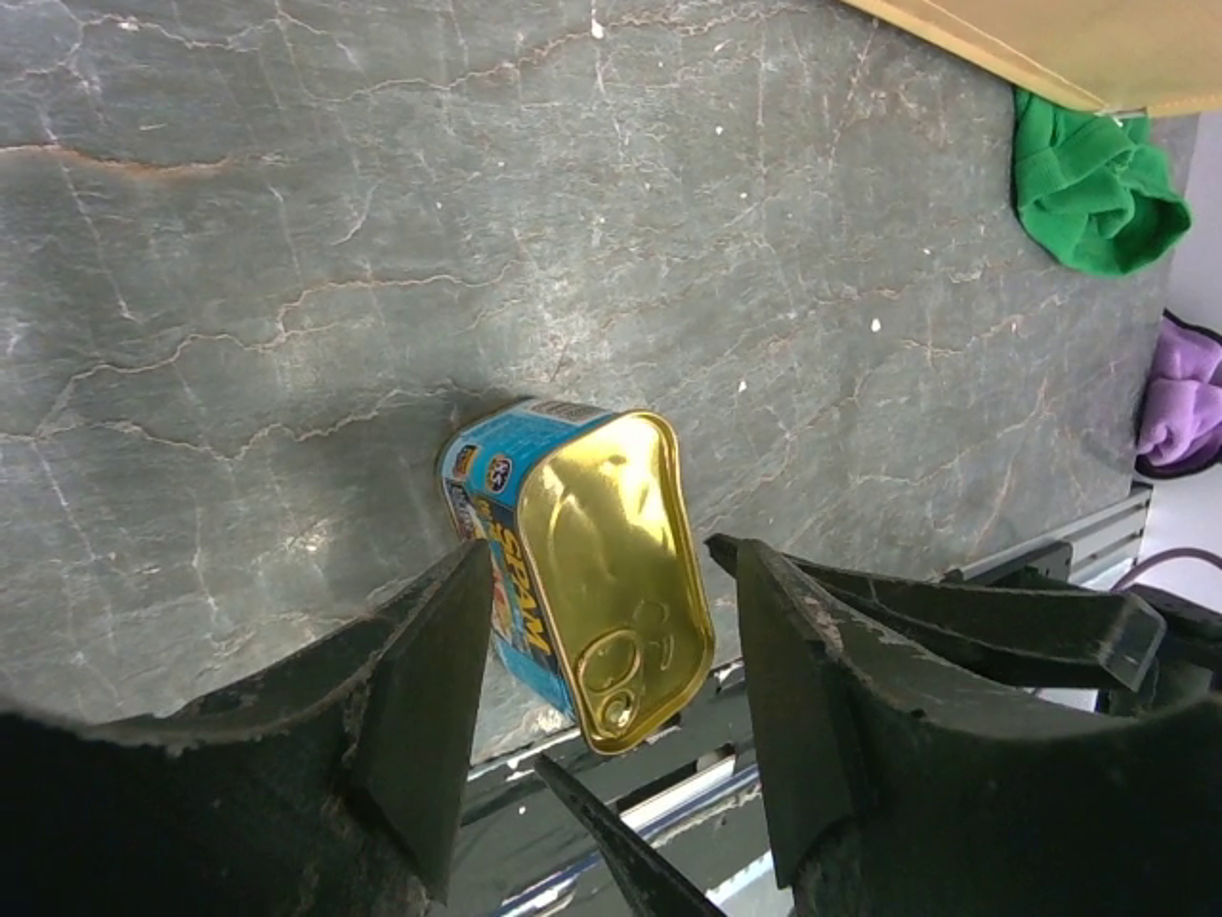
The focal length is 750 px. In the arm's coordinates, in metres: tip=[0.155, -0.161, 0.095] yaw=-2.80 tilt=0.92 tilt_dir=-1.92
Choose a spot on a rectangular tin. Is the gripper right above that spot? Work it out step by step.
Rectangular tin: at (583, 575)
Spot straight below the gripper: (414, 472)
Error right in the image ≈ 0.025 m
Error up in the image ≈ -0.024 m
Image right, in the arm's axes = (cos(yaw), sin(yaw)) = (cos(-2.80), sin(-2.80)) = (-0.942, -0.335)
Image up, in the arm's axes = (-sin(yaw), cos(yaw)) = (0.335, -0.942)
Move = error right × image right + error up × image up = 0.025 × (-0.942, -0.335) + (-0.024) × (0.335, -0.942) = (-0.032, 0.014) m
Goal = tip + move = (0.155, -0.161) + (-0.032, 0.014) = (0.123, -0.147) m
Length of the move = √((-0.032)² + 0.014²) = 0.035 m
Lined up (within 0.02 m)? 0.035 ≥ 0.02, so no
